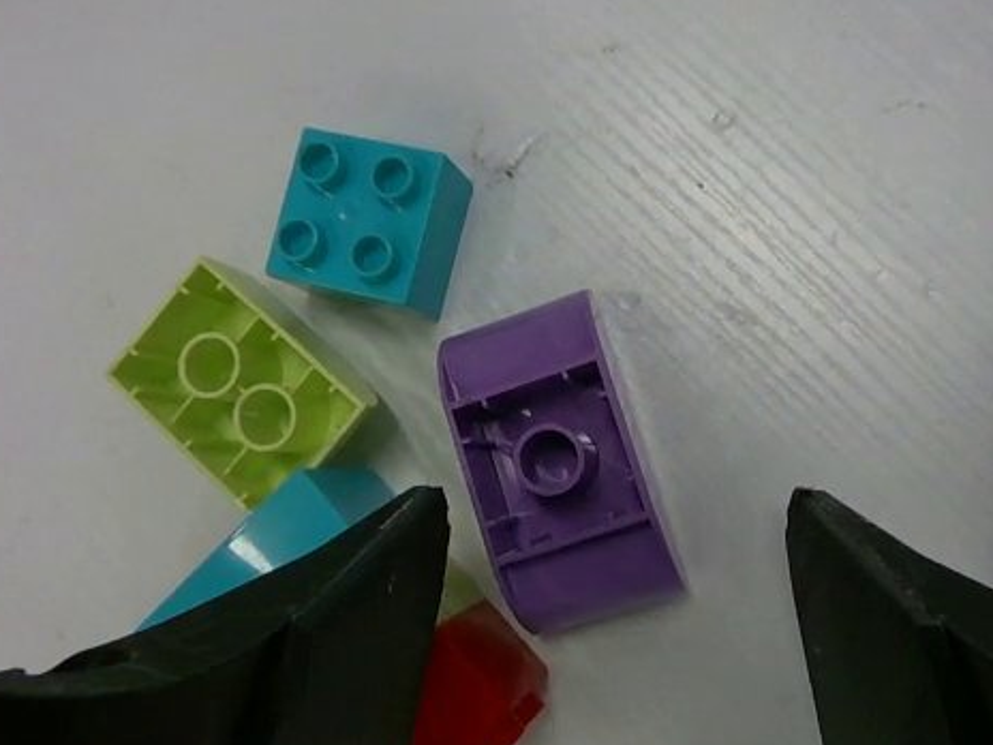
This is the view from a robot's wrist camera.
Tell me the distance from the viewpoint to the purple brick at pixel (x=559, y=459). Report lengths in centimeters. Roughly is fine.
Approximately 16 cm
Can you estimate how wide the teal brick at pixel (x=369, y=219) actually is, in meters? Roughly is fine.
Approximately 0.04 m
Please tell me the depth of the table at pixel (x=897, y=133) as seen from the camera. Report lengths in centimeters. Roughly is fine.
Approximately 17 cm
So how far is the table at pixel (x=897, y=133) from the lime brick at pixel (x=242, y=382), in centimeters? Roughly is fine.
Approximately 14 cm
